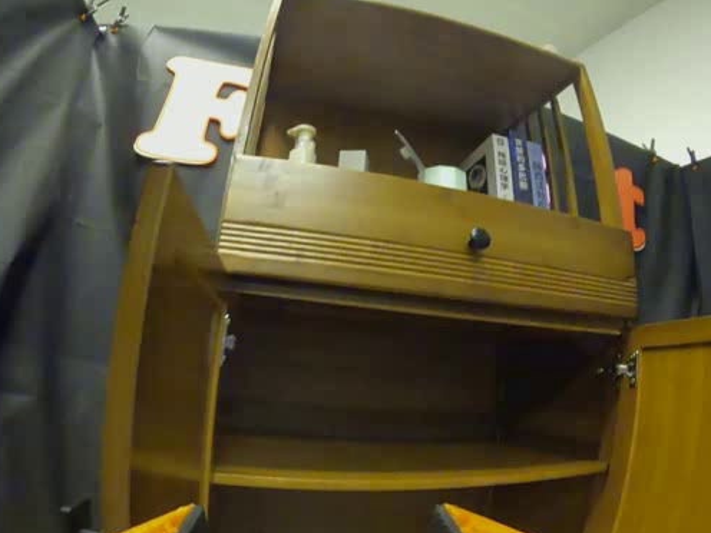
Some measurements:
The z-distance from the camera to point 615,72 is 163.8 cm.
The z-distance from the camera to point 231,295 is 44.7 cm.
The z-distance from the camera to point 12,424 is 55.9 cm.
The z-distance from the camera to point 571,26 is 175.8 cm.
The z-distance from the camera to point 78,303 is 70.7 cm.
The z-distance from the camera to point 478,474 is 46.8 cm.
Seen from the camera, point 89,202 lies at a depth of 75.2 cm.
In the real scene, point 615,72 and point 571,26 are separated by 37.0 cm, point to point.
